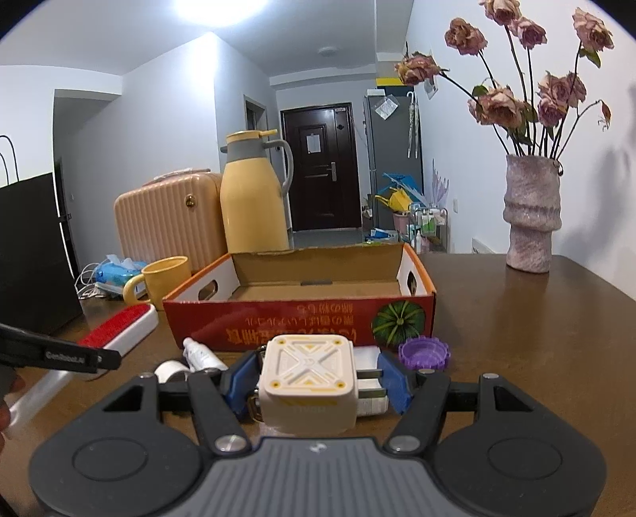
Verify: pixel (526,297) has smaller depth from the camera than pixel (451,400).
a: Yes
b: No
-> b
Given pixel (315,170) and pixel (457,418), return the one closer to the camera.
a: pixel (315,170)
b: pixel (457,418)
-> b
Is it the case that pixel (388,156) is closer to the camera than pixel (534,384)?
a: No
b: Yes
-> a
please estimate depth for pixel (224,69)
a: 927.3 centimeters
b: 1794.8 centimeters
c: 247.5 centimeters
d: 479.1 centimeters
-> c
